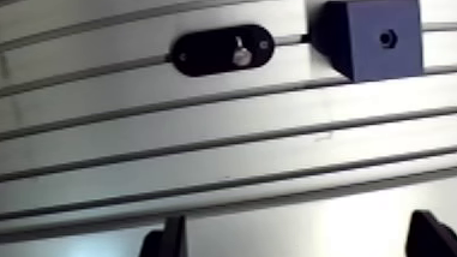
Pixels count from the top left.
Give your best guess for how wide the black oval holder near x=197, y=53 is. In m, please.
It's about 0.046 m across.
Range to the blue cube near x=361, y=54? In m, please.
Somewhere near 0.399 m.
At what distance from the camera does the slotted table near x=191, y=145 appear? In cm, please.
50.8 cm, roughly.
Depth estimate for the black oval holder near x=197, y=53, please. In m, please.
It's 0.450 m away.
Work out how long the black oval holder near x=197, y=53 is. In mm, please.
around 110 mm
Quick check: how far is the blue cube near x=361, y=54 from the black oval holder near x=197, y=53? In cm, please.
approx 16.1 cm
